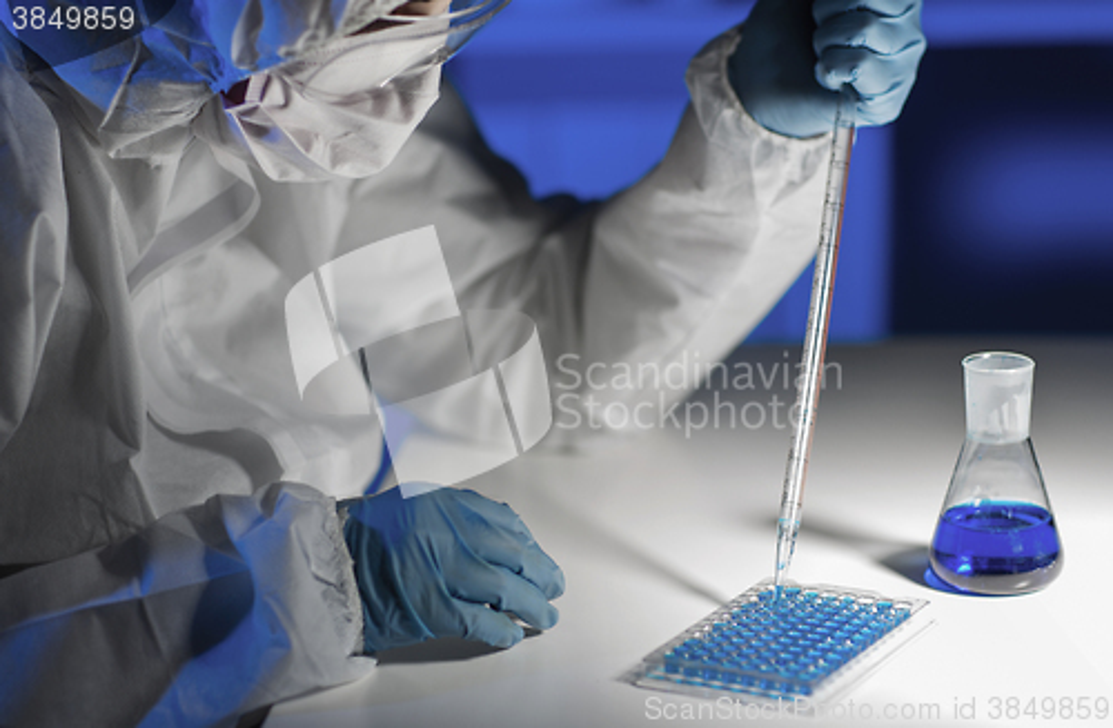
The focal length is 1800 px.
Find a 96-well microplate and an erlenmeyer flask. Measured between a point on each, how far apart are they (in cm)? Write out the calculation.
96-well microplate: at (784, 644), depth ≈ 82.7 cm
Erlenmeyer flask: at (998, 488), depth ≈ 90.5 cm
Offset in the image plane ≈ 13.5 cm
Depth offset = 90.5 − 82.7 = 7.8 cm
Straight-line distance = √(offset in the image plane² + depth offset²) = √(13.5² + 7.8²) = 15.6 cm
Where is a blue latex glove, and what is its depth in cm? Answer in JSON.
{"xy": [446, 568], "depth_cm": 85.4}
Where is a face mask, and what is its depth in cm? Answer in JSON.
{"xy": [341, 105], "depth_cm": 93.7}
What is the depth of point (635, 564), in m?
0.949
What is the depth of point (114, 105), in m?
0.874
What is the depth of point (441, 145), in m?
1.231
